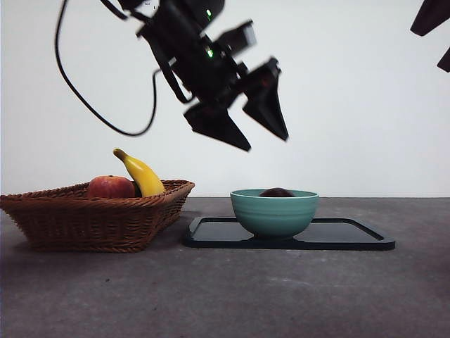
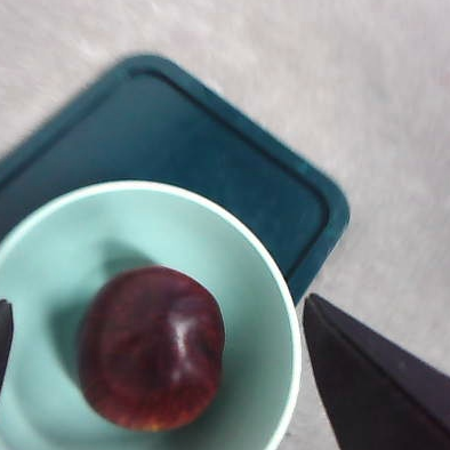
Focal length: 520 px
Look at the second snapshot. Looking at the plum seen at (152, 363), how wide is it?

0.056 meters

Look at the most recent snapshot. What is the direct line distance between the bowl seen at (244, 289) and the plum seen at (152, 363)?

0.056 meters

